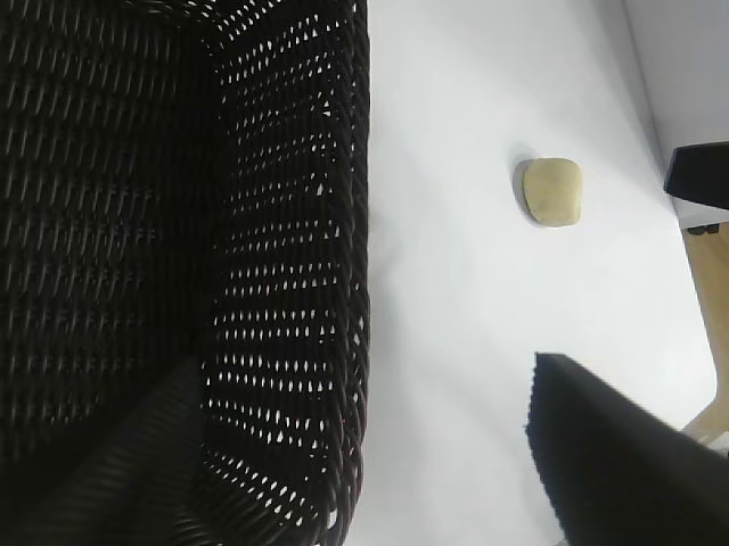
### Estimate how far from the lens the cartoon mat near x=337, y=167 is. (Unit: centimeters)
I don't see any cartoon mat in this image.

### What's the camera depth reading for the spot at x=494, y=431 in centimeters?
Relative to the camera, the spot at x=494, y=431 sits at a depth of 49.2 centimeters.

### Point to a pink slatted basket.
This photo doesn't show any pink slatted basket.

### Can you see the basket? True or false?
true

